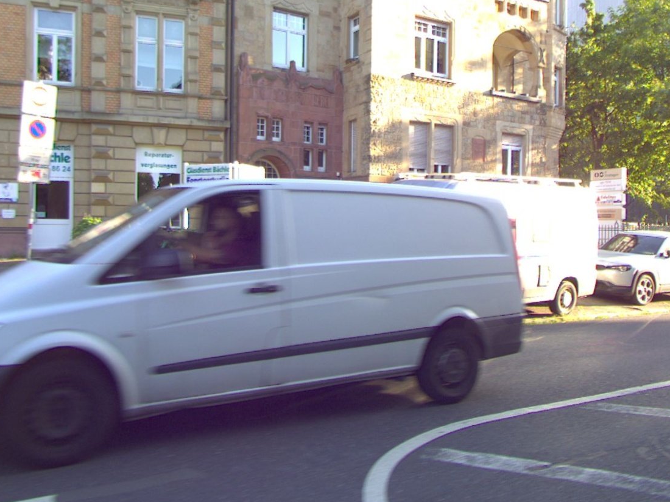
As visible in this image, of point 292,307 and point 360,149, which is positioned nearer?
point 292,307

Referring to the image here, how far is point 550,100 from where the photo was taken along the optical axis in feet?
87.5

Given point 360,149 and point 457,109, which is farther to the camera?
point 457,109

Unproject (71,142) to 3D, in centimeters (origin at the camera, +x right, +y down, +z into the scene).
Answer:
(-795, -313, 1789)

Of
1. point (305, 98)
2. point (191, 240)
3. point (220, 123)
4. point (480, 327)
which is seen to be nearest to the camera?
point (191, 240)

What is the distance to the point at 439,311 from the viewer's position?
520 centimetres

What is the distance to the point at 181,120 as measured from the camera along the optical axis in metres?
18.7

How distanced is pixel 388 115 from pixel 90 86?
372 inches

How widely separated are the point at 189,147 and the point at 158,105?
5.03 feet

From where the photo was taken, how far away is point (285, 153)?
20.1m

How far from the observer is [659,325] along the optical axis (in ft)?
32.5

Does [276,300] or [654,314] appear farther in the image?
[654,314]

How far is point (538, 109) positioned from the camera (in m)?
24.0

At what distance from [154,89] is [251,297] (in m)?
15.7

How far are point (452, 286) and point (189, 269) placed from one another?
234 centimetres

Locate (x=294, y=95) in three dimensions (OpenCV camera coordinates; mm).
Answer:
(-1399, -5101, 20305)

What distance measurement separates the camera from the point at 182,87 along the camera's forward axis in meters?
18.6

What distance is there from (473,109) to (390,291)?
61.2 ft

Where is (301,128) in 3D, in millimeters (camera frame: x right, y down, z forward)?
(-1173, -4050, 20510)

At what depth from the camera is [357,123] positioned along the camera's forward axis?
20.2m

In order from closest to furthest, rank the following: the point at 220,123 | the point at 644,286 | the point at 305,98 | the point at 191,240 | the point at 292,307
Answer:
the point at 191,240 → the point at 292,307 → the point at 644,286 → the point at 220,123 → the point at 305,98

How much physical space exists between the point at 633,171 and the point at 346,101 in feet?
61.9

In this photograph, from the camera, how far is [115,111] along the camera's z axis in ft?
59.2
